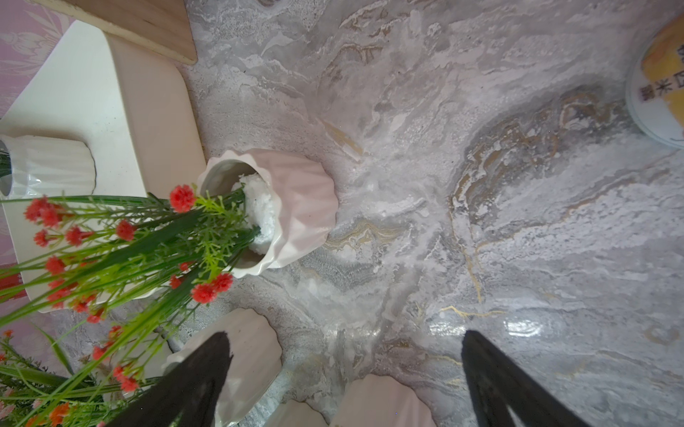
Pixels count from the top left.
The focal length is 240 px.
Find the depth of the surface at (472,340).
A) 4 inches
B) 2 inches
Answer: A) 4 inches
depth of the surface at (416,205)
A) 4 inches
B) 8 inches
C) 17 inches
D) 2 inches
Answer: B) 8 inches
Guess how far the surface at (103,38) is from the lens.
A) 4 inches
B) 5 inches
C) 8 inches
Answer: C) 8 inches
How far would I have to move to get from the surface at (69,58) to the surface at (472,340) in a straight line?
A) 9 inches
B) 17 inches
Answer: B) 17 inches
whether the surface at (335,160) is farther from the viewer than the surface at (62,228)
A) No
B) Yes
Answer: B) Yes
